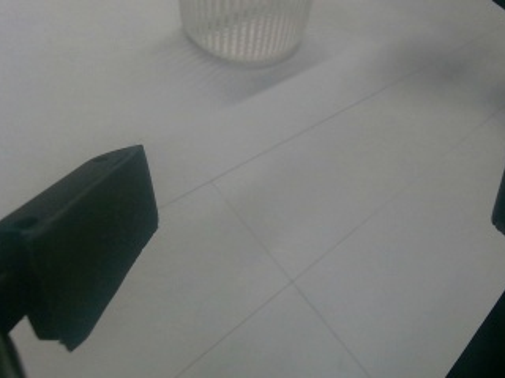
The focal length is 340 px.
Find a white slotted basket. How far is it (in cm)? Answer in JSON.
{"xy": [248, 30], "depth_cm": 28.7}
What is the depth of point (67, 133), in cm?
24.0
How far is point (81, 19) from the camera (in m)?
0.30
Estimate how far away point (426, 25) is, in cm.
44.4
